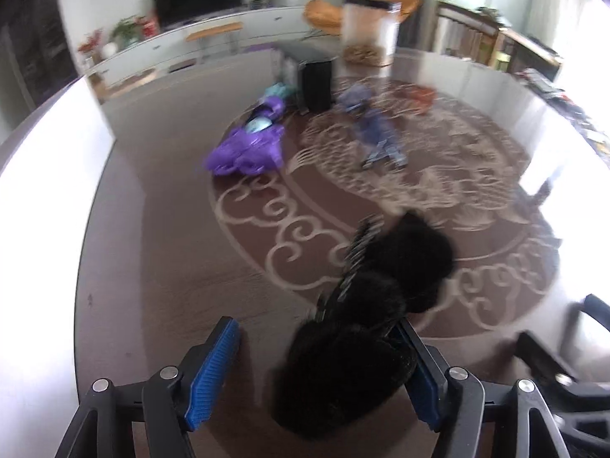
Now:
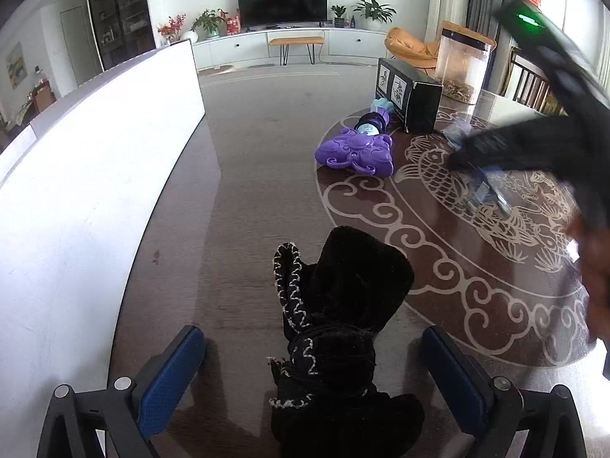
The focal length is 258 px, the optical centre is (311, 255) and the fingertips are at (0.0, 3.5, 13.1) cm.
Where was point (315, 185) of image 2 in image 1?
[209, 197]
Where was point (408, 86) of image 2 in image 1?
[294, 68]
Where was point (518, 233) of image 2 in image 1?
[432, 196]
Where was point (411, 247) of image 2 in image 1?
[303, 240]
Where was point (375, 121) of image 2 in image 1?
[265, 113]
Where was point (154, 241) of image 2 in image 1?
[87, 286]
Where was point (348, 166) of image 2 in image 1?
[235, 170]
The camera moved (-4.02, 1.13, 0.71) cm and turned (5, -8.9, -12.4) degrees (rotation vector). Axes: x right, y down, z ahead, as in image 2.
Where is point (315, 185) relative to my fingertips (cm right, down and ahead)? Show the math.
Same point in image 1: (209, 197)
Lens distortion: too large to triangulate
Depth ≈ 18.2 cm
Right of the camera ≈ 0.2 cm
Down from the camera ≈ -5.1 cm
From the fingertips = (right, down, depth) - fingertips = (0.2, -5.1, 18.2) - (0.0, 3.5, 13.1) = (0.2, -8.6, 5.1) cm
Is that point where the fingertips would close? no
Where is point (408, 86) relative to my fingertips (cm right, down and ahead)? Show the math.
Same point in image 1: (294, 68)
Lens distortion: too large to triangulate
Depth ≈ 19.4 cm
Right of the camera ≈ 9.2 cm
Down from the camera ≈ -16.1 cm
From the fingertips = (right, down, depth) - fingertips = (9.2, -16.1, 19.4) - (0.0, 3.5, 13.1) = (9.2, -19.6, 6.3) cm
Is that point where the fingertips would close? no
